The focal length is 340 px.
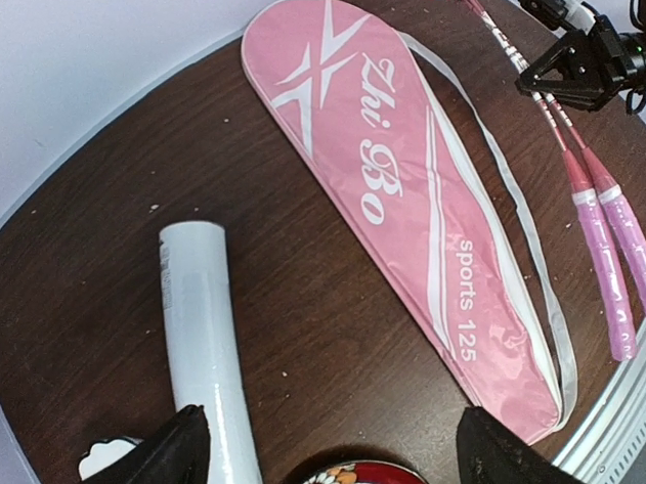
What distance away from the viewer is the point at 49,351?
12.42 inches

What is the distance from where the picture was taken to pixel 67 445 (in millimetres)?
281

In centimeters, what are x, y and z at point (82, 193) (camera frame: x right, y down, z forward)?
(-31.8, -6.5, 37.8)

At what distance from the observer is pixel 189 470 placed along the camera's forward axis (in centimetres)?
7.9

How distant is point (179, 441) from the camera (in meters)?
0.074

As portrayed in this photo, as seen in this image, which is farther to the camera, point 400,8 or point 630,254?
point 400,8

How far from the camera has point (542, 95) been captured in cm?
26.0

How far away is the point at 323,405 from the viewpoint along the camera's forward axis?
1.003 feet

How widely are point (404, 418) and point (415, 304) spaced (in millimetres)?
115

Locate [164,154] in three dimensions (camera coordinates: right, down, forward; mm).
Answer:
(-199, -111, 392)

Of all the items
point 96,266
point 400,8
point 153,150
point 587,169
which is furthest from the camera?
point 400,8

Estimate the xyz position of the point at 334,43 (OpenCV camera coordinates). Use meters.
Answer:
(0.015, -0.284, 0.438)

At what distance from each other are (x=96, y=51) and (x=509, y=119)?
568 millimetres

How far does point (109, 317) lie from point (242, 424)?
7.78 inches

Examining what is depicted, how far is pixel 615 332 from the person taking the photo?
0.240 m

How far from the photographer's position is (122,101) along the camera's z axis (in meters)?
0.425

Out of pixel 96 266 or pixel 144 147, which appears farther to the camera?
pixel 144 147

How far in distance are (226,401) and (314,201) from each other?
22.1 cm

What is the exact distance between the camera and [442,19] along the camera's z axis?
18.64 inches

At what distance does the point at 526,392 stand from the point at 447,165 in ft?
0.893

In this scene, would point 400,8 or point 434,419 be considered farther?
point 400,8

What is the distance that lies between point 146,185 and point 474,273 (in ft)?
1.281

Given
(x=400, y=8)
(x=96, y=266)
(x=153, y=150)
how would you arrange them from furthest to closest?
(x=400, y=8) → (x=153, y=150) → (x=96, y=266)
